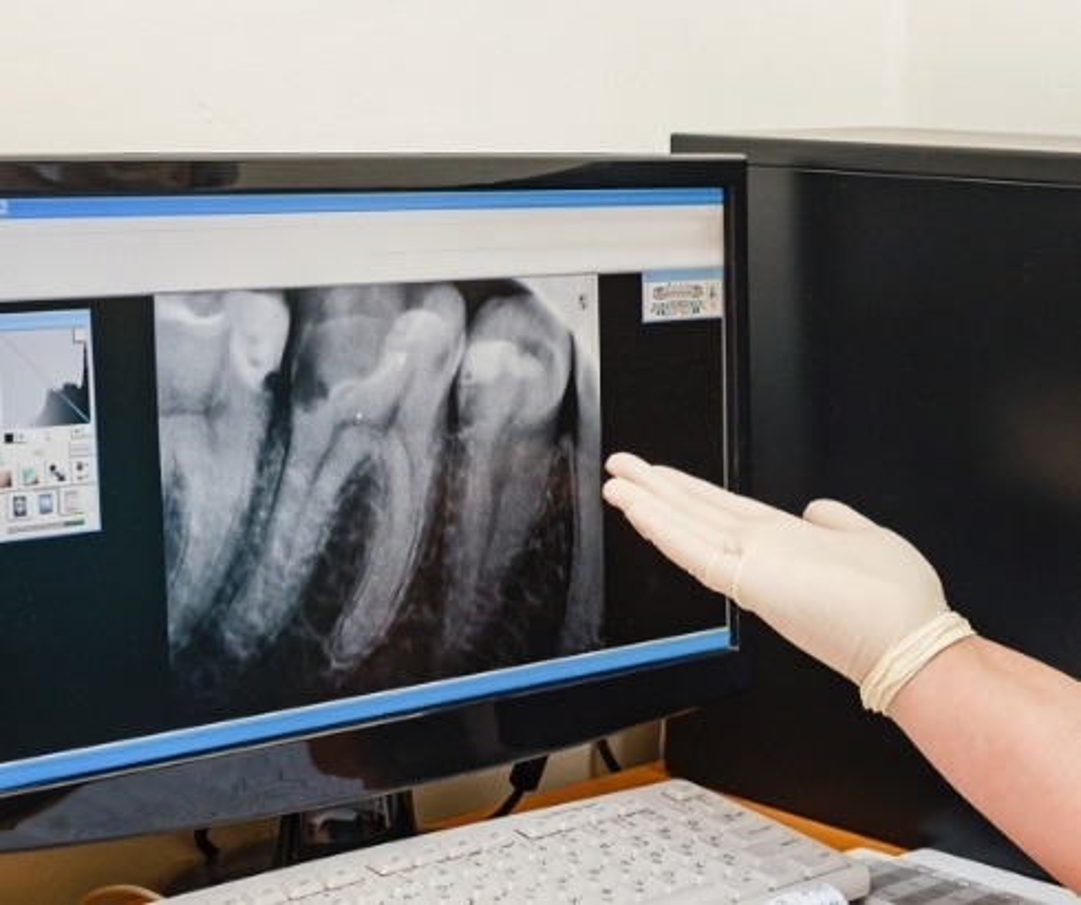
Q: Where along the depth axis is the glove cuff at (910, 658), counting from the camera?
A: 129.3 centimeters
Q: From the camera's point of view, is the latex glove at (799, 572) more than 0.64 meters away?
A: Yes
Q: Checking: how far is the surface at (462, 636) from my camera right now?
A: 143.5 centimeters
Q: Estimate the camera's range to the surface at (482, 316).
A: 141.9 centimeters
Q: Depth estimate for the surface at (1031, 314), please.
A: 147.0 centimeters
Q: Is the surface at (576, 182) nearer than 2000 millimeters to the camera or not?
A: Yes
